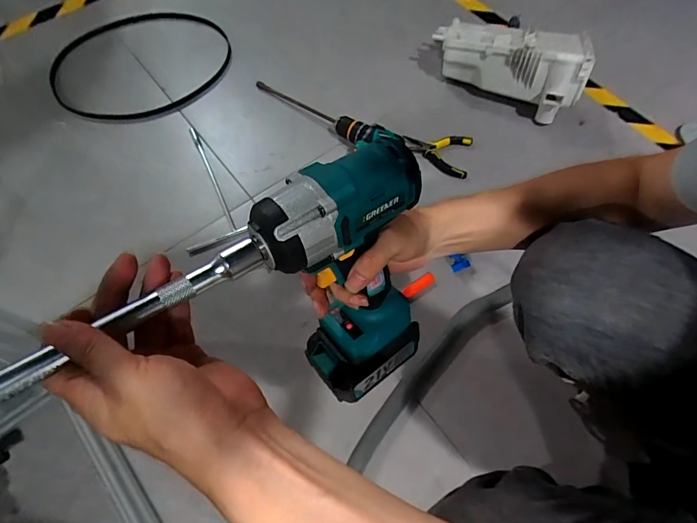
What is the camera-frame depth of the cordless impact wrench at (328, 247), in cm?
34.2
